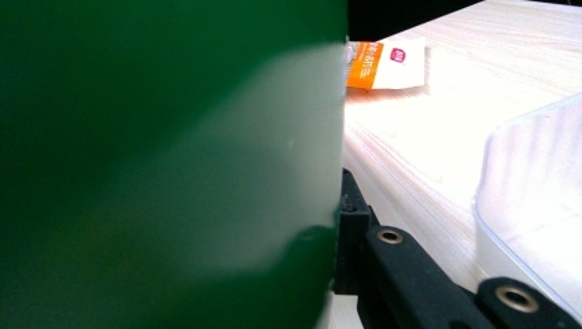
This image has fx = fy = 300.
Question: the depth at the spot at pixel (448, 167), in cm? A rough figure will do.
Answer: 27 cm

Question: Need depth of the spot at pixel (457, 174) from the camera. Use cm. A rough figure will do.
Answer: 26 cm

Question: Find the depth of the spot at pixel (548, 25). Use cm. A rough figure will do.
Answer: 42 cm

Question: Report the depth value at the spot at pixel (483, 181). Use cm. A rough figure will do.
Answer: 17 cm

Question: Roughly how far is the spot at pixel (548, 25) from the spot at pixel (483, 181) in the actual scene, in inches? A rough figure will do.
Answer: 16 in

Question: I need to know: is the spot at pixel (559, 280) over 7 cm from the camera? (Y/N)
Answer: Y

